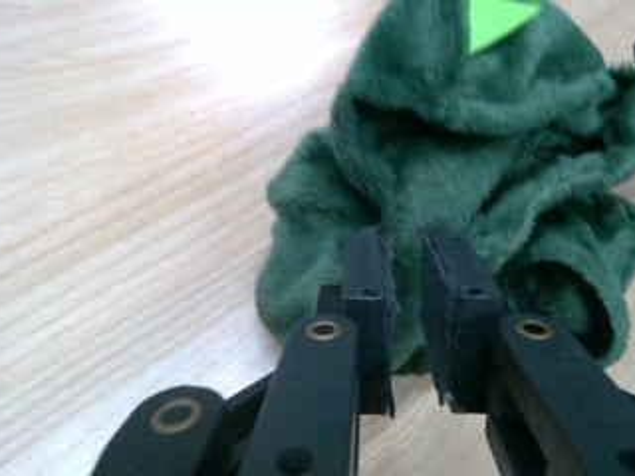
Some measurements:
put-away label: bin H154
Is the spot seen at (491, 169) out past 6.5 cm from the camera?
=> Yes.
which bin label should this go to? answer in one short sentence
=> it should go to bin H154.
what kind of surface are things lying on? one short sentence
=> they're on a light surface with a wood grain look.
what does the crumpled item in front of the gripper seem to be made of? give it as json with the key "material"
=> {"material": "soft fuzzy fabric"}
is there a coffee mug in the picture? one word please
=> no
